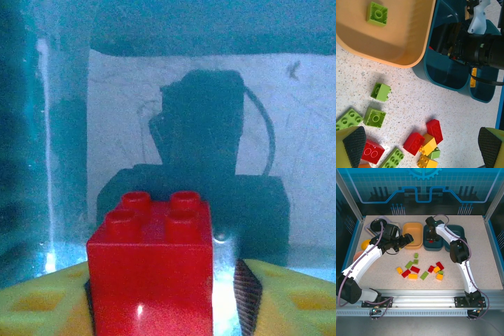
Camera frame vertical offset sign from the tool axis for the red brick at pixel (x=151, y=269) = Up.
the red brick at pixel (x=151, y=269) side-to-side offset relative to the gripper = Left 0.5cm.
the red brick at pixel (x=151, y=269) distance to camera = 6.8cm.
